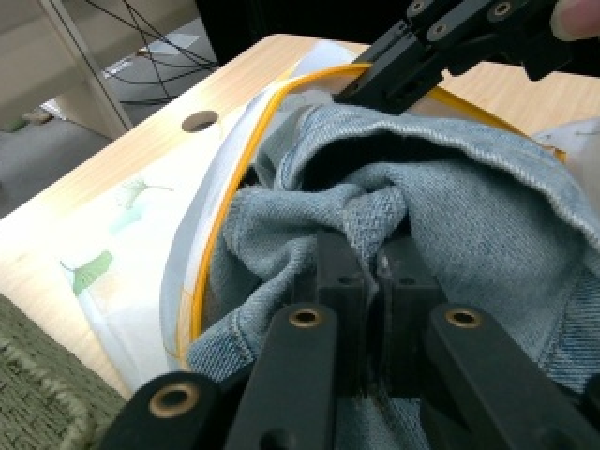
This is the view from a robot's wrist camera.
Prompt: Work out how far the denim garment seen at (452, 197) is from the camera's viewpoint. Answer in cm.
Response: 9.2 cm

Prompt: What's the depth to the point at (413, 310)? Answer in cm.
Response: 7.6 cm

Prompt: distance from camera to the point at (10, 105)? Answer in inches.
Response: 55.4 in

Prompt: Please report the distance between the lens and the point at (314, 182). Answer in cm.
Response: 12.8 cm

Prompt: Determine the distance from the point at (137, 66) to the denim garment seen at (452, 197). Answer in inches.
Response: 98.7 in

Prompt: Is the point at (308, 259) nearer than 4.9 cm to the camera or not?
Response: no

